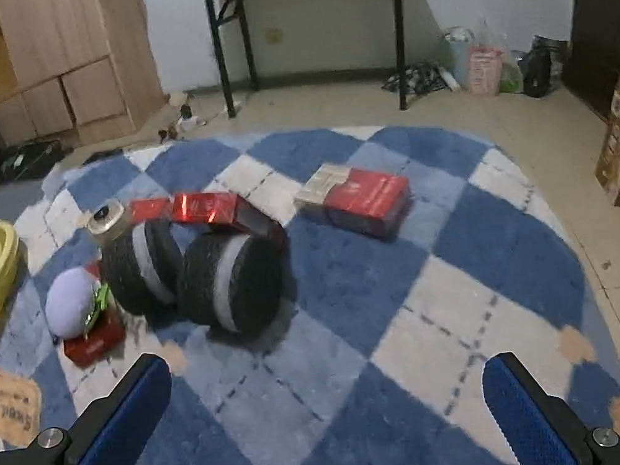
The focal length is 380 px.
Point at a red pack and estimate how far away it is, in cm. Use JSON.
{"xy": [363, 201], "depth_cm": 36.9}
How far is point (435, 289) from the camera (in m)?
0.318
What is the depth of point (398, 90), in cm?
183.7
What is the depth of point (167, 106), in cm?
204.7
